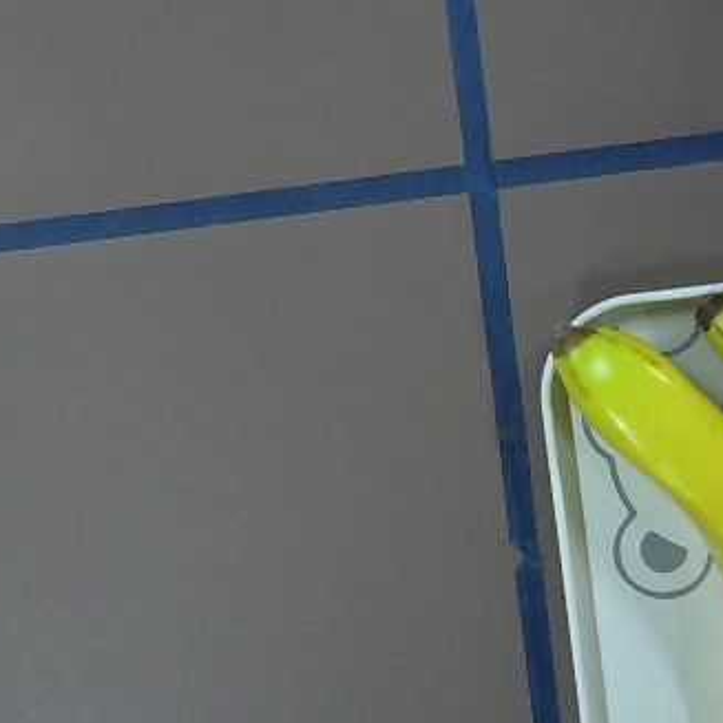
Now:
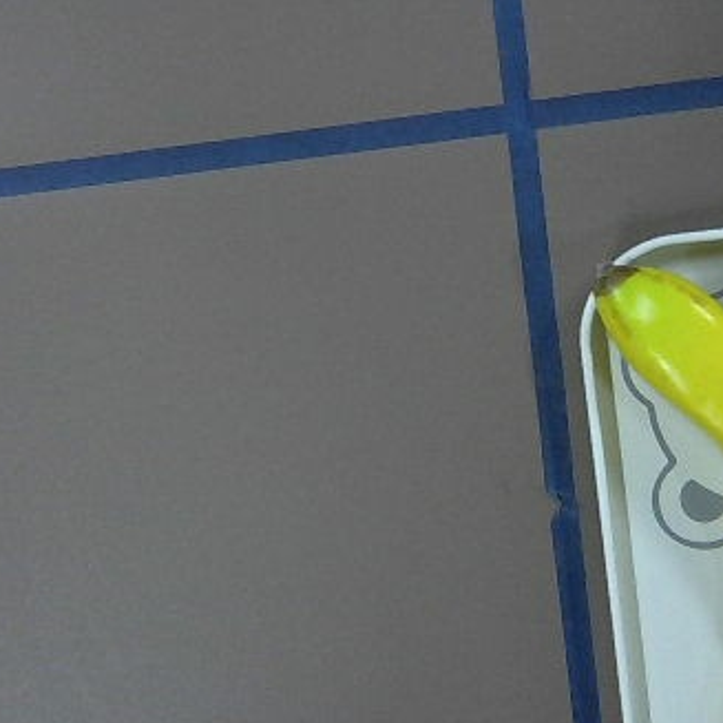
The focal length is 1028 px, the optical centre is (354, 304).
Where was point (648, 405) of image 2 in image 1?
[609, 459]
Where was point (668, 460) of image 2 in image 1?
[629, 512]
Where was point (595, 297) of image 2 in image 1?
[554, 357]
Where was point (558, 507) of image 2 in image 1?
[521, 558]
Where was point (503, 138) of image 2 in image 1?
[464, 197]
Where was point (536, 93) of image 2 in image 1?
[497, 153]
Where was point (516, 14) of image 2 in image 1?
[477, 76]
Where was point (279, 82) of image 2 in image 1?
[245, 143]
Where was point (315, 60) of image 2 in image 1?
[280, 122]
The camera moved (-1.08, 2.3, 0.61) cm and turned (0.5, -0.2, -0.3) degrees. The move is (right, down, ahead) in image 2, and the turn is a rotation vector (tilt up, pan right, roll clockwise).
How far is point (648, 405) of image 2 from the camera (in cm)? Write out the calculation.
Match in image 1: (609, 459)
Lens distortion: small
Without the rotation = (609, 459) rotated by (-0.5, 0.2, 0.3) degrees = (612, 470)
Parallax in y = 470 - 405 = 65 px
Pixels from centre = 470 - 304 = 166 px
Depth = (focal length * move down - pixels from centre * move ahead) / parallax = (1028 * 2.3 - 166 * 0.61) / 65 = (2364.4 - 101.26) / 65 = 2263.14 / 65 = 34.8 cm
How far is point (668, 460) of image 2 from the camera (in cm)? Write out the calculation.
Match in image 1: (629, 512)
Lens distortion: small
Without the rotation = (629, 512) rotated by (-0.5, 0.2, 0.3) degrees = (632, 523)
Parallax in y = 523 - 460 = 63 px
Pixels from centre = 523 - 304 = 219 px
Depth = (focal length * move down - pixels from centre * move ahead) / parallax = (1028 * 2.3 - 219 * 0.61) / 63 = (2364.4 - 133.59) / 63 = 2230.81 / 63 = 35.4 cm
